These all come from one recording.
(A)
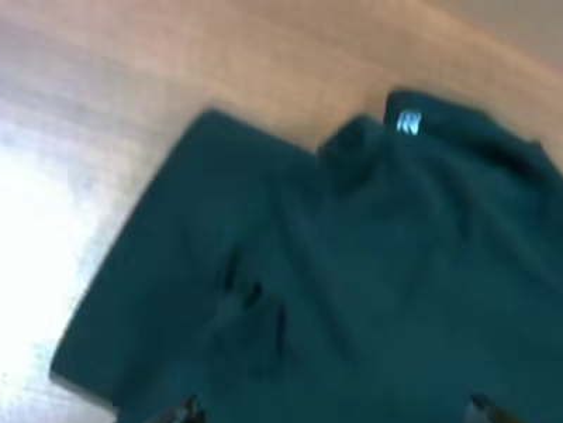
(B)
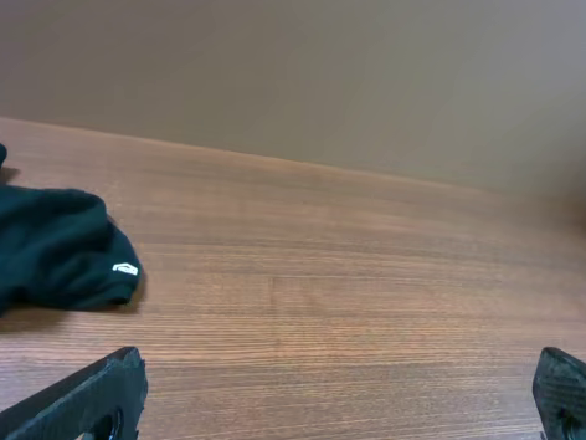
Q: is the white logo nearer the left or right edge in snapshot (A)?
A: right
